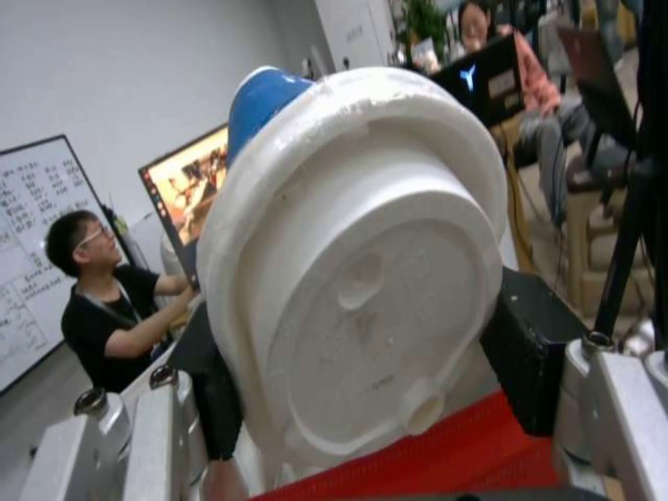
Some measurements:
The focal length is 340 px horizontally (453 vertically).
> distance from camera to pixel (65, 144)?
7.4 ft
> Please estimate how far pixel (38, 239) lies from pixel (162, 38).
6.1 ft
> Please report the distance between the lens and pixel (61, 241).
4.7 ft
